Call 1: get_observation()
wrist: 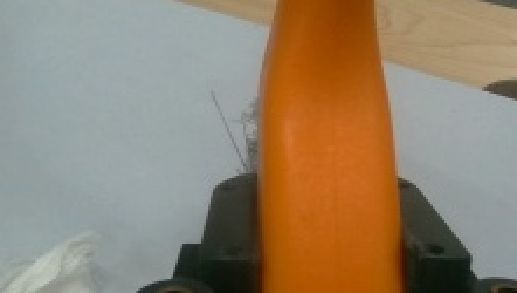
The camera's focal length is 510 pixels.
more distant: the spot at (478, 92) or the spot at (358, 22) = spot at (478, 92)
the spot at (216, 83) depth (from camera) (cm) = 27.0
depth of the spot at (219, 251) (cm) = 7.7
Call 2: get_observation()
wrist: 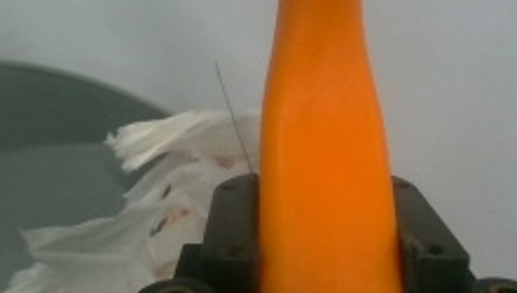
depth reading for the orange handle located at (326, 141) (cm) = 9.0
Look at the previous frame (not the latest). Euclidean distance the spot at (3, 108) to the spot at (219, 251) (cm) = 23.9
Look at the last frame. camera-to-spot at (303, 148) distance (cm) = 9.0
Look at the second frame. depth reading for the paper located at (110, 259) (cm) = 15.7
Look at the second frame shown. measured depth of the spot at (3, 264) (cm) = 16.2
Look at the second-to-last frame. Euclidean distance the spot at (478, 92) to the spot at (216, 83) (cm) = 13.0
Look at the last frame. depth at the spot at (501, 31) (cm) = 18.9
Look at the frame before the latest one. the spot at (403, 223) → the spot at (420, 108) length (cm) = 16.9
